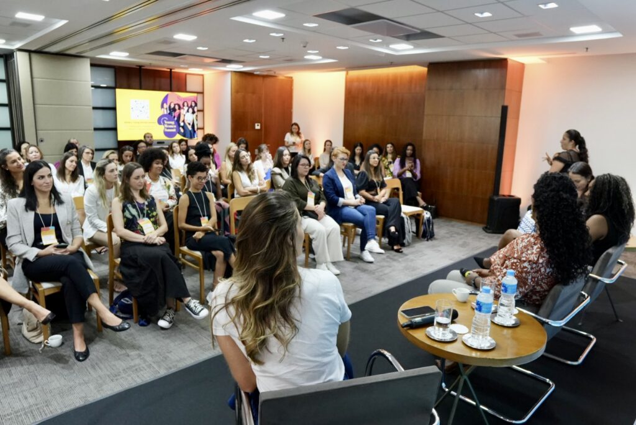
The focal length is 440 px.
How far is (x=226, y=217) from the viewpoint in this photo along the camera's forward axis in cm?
567

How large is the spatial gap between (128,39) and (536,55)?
6.41 metres

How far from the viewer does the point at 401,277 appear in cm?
485

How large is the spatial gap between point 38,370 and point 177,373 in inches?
35.7

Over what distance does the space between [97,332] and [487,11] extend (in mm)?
4644

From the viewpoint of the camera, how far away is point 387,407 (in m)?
1.34

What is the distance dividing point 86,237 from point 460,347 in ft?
11.9

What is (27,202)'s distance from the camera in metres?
3.18

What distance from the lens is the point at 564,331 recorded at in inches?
144

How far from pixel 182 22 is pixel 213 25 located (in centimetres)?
38

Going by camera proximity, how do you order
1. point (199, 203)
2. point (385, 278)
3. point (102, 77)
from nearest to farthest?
point (199, 203), point (385, 278), point (102, 77)

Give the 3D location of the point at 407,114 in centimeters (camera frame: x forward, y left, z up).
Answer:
(950, -194, 213)

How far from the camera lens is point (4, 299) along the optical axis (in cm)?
283

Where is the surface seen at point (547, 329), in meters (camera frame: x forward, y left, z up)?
(2.59, -1.36, -0.69)

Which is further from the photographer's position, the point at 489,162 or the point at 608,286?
the point at 489,162

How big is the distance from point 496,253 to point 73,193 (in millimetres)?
4592

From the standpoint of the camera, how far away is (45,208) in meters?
3.28

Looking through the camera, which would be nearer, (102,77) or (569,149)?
(569,149)

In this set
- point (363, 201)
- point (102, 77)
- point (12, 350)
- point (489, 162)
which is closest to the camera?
point (12, 350)

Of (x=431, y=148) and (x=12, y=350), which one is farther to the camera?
(x=431, y=148)

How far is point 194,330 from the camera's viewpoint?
344 centimetres

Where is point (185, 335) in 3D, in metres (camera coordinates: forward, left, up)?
(3.35, 1.02, -0.95)

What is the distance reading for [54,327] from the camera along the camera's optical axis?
340cm
